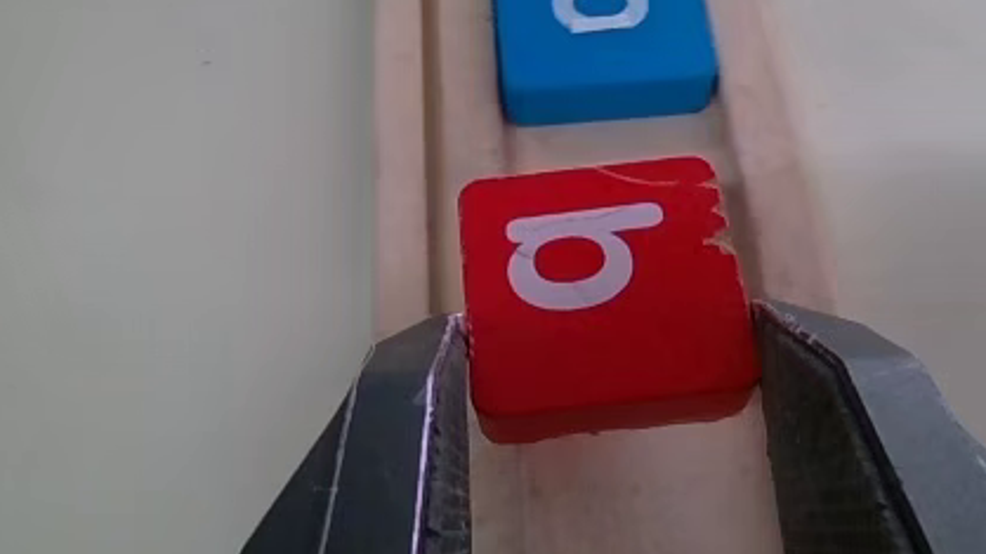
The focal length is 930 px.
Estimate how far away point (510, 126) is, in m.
0.140
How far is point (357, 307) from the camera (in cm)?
12.7
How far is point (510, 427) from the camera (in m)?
0.098
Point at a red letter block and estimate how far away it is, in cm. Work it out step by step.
Location: (600, 279)
Edges: (467, 315), (741, 281)
Apparent size = √((741 − 467)² + (315 − 281)²) = 276 px
Physical size ≈ 3.0 cm
Depth = focal length × physical size ÷ apparent size = 930 × 3.0 ÷ 276 = 10.1 cm
